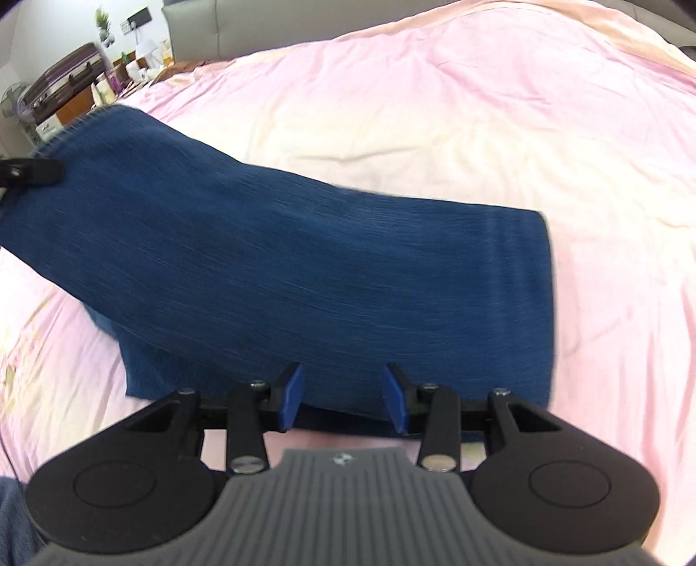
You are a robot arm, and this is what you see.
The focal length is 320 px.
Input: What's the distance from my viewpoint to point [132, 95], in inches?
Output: That's 36.8 in.
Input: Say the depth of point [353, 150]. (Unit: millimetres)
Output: Around 320 mm.
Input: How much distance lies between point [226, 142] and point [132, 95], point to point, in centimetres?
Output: That's roughly 109.6 cm.
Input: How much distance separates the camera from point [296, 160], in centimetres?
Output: 32.7 cm from the camera.
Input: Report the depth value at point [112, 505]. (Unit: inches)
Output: Close to 1.4 in.
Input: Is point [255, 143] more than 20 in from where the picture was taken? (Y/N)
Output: N
